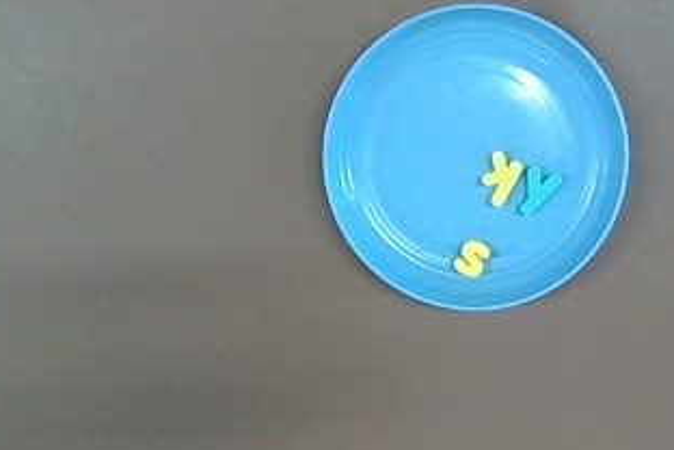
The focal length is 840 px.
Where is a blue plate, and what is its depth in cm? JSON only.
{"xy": [469, 81], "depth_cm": 54.9}
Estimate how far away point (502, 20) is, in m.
0.534
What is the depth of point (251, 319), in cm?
58.5
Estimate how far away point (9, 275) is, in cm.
58.3
